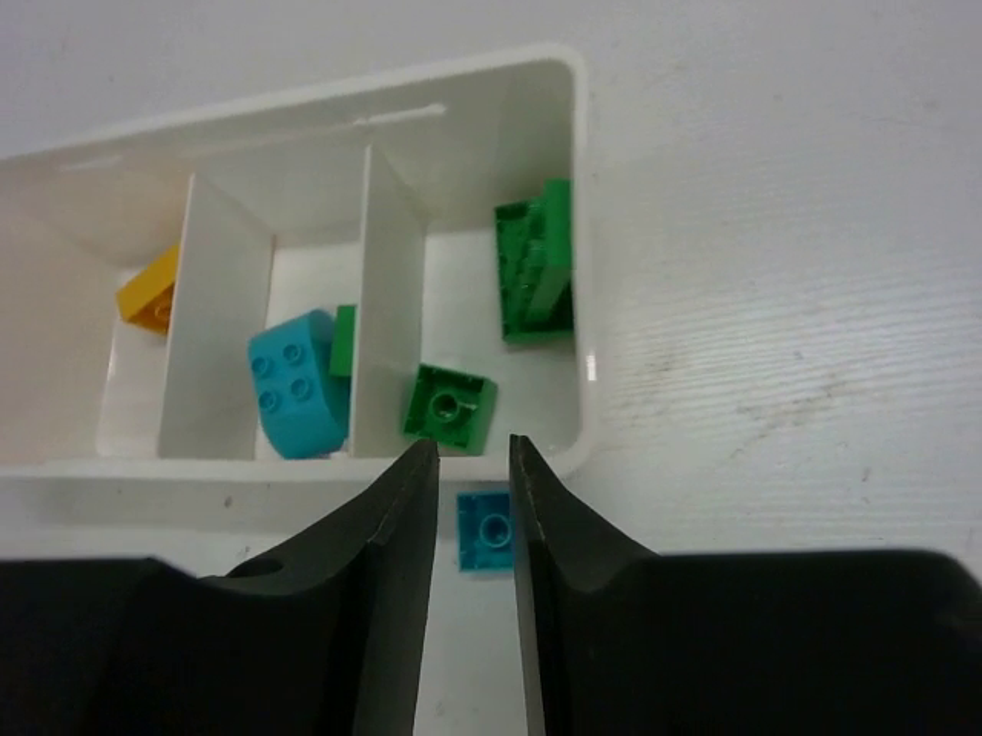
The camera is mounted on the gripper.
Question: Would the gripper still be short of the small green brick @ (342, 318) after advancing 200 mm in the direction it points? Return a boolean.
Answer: false

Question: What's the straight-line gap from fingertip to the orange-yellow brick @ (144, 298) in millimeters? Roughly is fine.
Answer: 234 mm

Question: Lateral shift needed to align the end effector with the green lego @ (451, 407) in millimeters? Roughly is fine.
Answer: left 12 mm

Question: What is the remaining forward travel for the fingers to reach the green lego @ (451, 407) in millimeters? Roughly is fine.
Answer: 75 mm

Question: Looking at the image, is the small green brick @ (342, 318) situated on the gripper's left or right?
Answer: left

